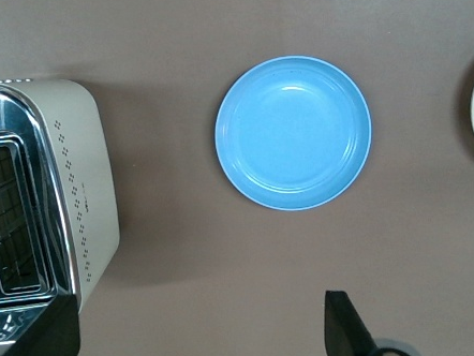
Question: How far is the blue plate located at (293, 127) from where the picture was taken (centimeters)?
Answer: 54.2 cm

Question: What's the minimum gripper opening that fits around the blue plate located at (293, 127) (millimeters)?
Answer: 199 mm

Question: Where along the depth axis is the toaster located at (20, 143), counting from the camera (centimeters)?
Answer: 36.2 cm

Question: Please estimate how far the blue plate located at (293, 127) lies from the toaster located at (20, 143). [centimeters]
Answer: 32.1 cm

